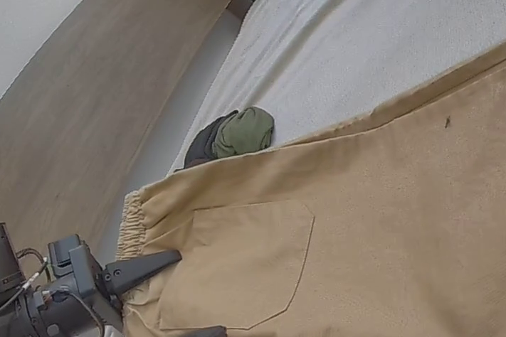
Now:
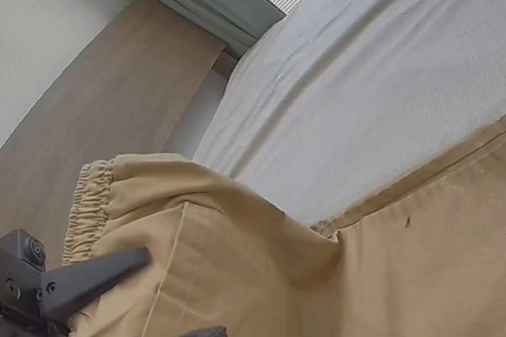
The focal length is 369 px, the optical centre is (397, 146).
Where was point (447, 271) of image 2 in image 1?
[496, 167]
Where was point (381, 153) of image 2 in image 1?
[417, 62]
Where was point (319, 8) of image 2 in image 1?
out of view
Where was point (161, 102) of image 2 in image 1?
[174, 40]
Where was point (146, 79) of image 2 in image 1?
[159, 17]
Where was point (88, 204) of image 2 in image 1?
moved
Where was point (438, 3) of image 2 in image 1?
out of view
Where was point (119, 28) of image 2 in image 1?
out of view
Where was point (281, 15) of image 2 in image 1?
out of view
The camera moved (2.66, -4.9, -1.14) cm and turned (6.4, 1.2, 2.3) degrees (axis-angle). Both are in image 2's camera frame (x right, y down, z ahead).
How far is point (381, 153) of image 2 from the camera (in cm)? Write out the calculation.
In image 1: (417, 62)
Lens distortion: small
With the camera's turn undone = (417, 62) rotated by (-6.4, -1.2, -2.3) degrees = (406, 104)
Disparity in y = 104 - 153 = -49 px
Pixels from centre = 104 - 146 = -42 px
Depth = (focal length * move down - pixels from centre * move ahead) / disparity = (369 * (-4.9) - (-42) * (-1.14)) / (-49) = (-1808.1 - 47.88) / (-49) = -1855.98 / (-49) = 37.9 cm
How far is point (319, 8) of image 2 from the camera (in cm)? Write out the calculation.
In image 1: out of view, so can't triangulate
Depth ≈ 95.3 cm
